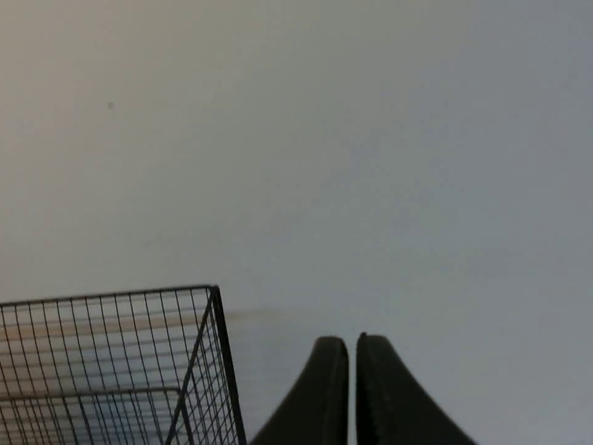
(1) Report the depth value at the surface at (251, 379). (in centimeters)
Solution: Maybe 52.7 cm.
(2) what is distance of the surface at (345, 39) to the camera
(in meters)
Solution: Somewhere near 0.432 m.
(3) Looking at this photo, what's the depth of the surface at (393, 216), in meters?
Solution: It's roughly 0.461 m from the lens.
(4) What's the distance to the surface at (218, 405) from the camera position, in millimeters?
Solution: 499 mm or so.
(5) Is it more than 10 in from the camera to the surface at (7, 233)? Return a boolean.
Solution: true
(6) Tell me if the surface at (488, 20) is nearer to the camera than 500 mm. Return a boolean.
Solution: true
